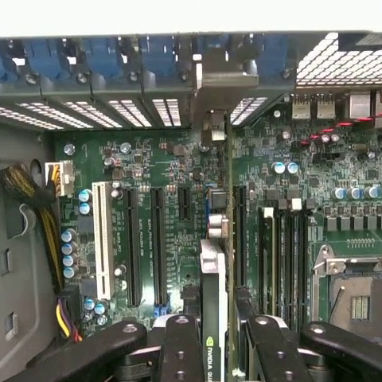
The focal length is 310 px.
<question>Say the depth of the motherboard at (150, 158).</question>
<answer>23.6 centimeters</answer>
<question>distance camera point (326, 286)</question>
<answer>24.2 centimeters</answer>
<question>Tell me the distance between the camera and point (145, 57).</question>
<answer>11.5 centimeters</answer>
<question>How far from the camera would you say point (337, 313) is?</question>
<answer>24.2 centimeters</answer>
<question>Tell me how far into the scene point (9, 336) sits, measured from the camera.</question>
<answer>18.3 centimeters</answer>
